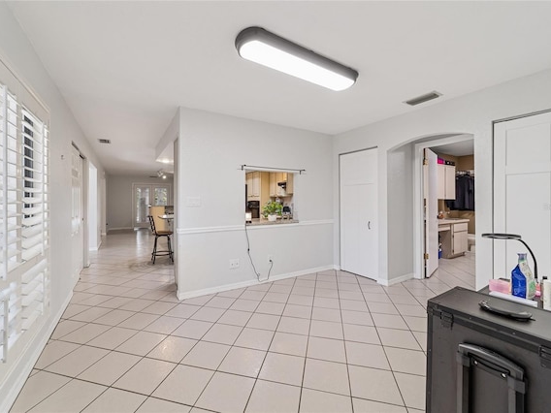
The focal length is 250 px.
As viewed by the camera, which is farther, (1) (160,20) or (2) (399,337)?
(2) (399,337)

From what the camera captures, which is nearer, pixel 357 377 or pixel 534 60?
pixel 357 377

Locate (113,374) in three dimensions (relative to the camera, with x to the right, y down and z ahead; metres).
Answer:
(-1.18, 1.23, 1.80)

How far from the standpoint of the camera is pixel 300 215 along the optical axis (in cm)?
430

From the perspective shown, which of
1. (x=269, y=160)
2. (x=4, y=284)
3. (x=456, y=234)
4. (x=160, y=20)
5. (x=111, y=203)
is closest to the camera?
(x=4, y=284)

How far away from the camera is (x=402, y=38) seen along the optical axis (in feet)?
6.33

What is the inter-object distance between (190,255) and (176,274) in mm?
644

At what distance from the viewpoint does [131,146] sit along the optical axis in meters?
5.54

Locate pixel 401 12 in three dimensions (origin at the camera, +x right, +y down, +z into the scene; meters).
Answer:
(0.80, -1.25, 1.65)

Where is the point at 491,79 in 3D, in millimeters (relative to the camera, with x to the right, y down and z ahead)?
(2181, -1282, 2631)

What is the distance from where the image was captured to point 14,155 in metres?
1.62

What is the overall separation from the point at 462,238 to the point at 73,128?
7674 millimetres

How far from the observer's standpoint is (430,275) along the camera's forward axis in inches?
172

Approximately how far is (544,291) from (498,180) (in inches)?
74.3

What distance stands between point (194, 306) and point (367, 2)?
3250 millimetres

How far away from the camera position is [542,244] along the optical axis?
2.47m

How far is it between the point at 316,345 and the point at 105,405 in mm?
1582

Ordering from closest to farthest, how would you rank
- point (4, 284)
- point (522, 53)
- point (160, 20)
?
point (4, 284) < point (160, 20) < point (522, 53)

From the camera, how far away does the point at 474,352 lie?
1.05 m

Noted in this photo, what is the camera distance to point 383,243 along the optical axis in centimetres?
391

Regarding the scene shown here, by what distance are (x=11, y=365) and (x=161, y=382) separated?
895 millimetres

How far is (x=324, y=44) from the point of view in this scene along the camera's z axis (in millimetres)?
1983
